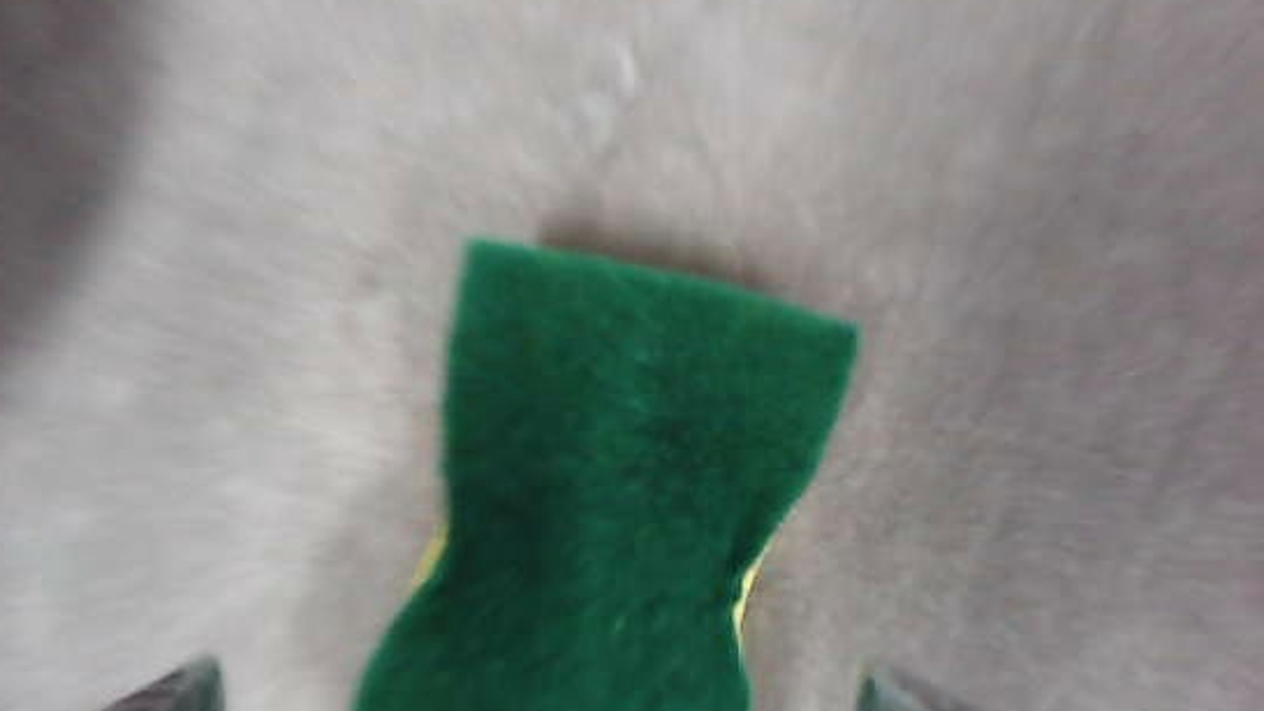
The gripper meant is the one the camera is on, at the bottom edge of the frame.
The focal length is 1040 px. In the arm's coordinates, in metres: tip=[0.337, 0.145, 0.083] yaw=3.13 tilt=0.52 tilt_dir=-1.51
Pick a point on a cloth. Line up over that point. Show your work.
Cloth: at (607, 570)
Where the gripper would land: (546, 676)
Error right in the image ≈ 0.010 m
Error up in the image ≈ 0.017 m
Image right, in the arm's axes = (cos(yaw), sin(yaw)) = (cos(3.13), sin(3.13)) = (-1.000, 0.012)
Image up, in the arm's axes = (-sin(yaw), cos(yaw)) = (-0.012, -1.000)
Move = error right × image right + error up × image up = 0.010 × (-1.000, 0.012) + 0.017 × (-0.012, -1.000) = (-0.010, -0.017) m
Goal = tip + move = (0.337, 0.145) + (-0.010, -0.017) = (0.327, 0.128) m
Length of the move = √((-0.010)² + (-0.017)²) = 0.01972 m
Already lined up (within 0.02 m)? 0.01972 < 0.02, so yes
